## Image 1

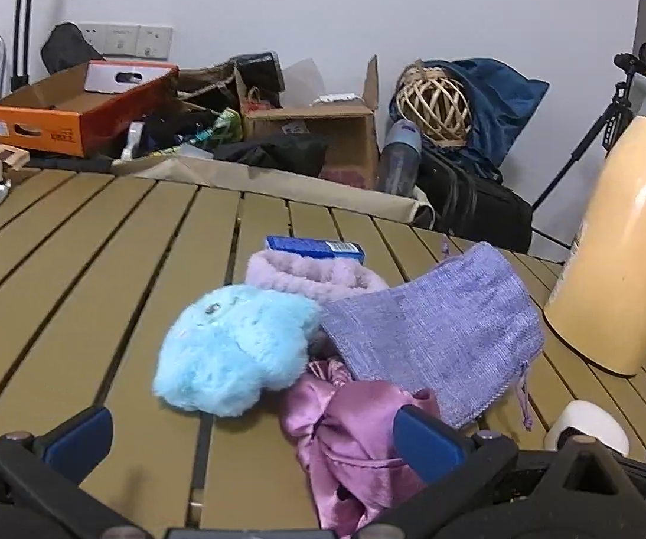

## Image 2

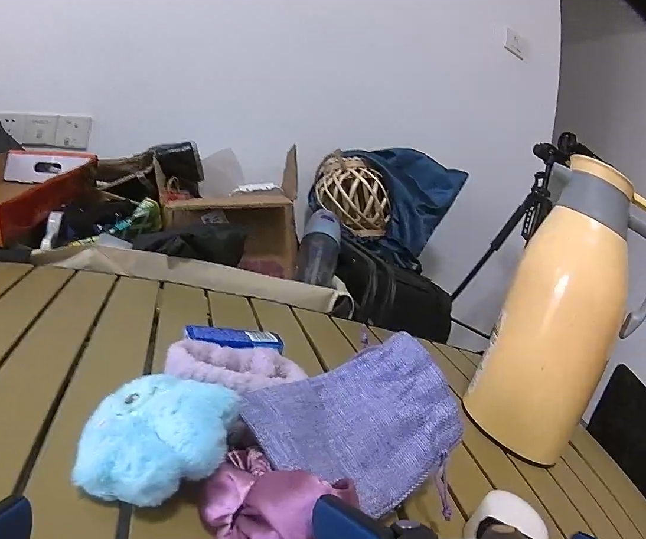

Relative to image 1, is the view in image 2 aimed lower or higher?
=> Higher
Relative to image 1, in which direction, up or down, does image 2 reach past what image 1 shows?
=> Up
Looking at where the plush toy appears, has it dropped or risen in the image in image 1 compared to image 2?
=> Risen
